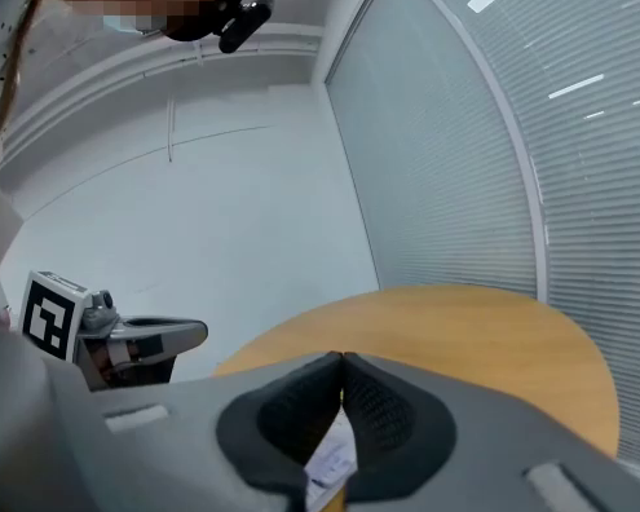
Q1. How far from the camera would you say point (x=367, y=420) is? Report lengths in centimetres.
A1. It's about 7.2cm away.

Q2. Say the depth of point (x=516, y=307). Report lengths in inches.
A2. Close to 14.9in.

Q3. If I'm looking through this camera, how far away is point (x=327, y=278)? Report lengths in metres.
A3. I'd estimate 1.643m.

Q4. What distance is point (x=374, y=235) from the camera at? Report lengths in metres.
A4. It's 1.352m away.

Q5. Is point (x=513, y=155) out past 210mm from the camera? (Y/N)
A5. Y.

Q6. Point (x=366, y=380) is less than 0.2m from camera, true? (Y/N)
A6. Y.

